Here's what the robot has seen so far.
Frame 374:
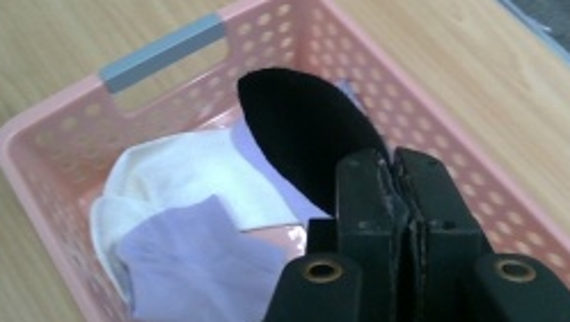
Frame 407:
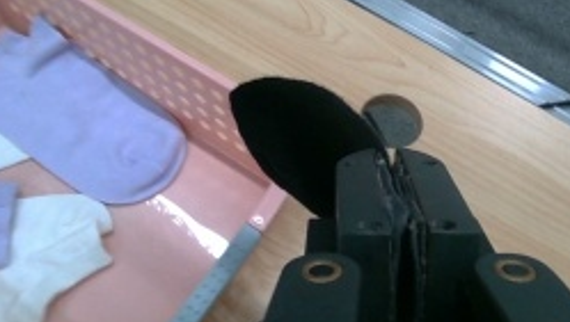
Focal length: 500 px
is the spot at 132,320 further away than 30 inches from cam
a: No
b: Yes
a
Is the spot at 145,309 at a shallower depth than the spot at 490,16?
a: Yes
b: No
a
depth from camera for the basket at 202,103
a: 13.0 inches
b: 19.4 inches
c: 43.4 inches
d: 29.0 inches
a
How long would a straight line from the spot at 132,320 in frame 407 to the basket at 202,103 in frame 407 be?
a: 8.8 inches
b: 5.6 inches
b
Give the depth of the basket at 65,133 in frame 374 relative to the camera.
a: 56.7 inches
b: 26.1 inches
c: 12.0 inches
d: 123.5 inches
c
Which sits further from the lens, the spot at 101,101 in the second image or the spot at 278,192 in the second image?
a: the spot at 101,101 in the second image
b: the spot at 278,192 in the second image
a
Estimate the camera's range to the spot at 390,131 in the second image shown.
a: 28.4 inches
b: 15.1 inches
b
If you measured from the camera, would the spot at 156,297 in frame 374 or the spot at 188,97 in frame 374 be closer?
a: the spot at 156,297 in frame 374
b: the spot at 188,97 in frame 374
a
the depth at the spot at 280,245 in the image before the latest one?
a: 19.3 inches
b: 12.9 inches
b
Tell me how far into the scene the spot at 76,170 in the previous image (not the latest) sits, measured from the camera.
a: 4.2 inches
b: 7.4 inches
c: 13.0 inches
c
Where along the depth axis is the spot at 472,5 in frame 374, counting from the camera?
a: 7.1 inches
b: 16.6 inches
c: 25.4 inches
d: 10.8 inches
b
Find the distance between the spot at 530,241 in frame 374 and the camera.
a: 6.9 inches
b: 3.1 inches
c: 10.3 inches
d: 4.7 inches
c
